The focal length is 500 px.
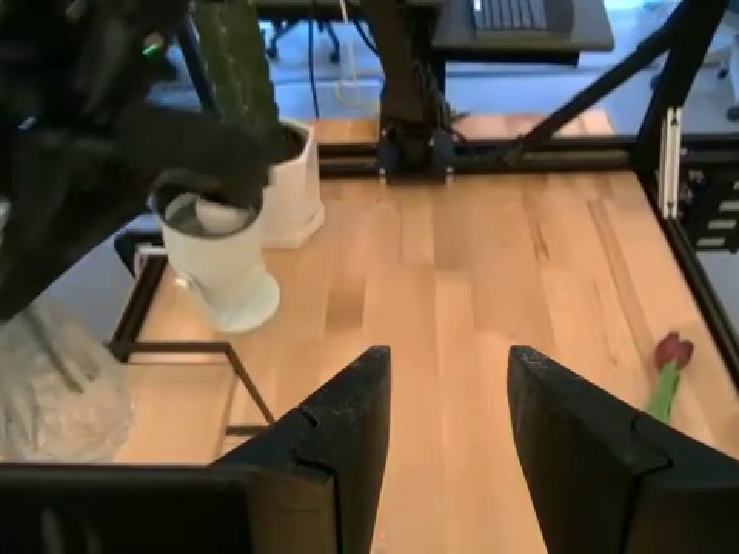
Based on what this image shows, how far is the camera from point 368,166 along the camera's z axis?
0.832m

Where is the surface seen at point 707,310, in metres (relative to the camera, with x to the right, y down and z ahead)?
(0.429, 0.042, 0.611)

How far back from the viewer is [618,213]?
2.428ft

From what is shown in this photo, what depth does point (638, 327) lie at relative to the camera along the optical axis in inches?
23.84

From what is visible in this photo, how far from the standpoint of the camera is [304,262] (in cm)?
71.9

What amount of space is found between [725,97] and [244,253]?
2889 millimetres

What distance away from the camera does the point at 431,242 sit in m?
0.728

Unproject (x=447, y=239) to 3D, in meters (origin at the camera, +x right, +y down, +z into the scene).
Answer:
(0.115, -0.055, 0.730)

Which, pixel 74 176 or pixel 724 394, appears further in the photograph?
pixel 724 394

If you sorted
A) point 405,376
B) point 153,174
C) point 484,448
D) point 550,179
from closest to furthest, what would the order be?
1. point 153,174
2. point 484,448
3. point 405,376
4. point 550,179

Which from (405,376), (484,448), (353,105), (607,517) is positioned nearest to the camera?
(607,517)

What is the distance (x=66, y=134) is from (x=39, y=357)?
0.339ft

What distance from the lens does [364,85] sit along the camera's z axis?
2.630 m

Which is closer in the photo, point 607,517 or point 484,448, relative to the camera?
point 607,517

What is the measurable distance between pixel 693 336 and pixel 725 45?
2801 mm

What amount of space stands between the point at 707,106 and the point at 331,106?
6.220ft

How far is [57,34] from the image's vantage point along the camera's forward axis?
7.92 inches

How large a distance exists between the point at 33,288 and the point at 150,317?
472mm

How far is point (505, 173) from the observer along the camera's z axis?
0.819 meters

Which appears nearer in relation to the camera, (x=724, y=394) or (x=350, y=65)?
(x=724, y=394)

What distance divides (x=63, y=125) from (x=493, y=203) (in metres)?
0.645

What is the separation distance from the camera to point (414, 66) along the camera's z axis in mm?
631

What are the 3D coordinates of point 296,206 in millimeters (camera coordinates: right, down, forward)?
(-99, -96, 688)
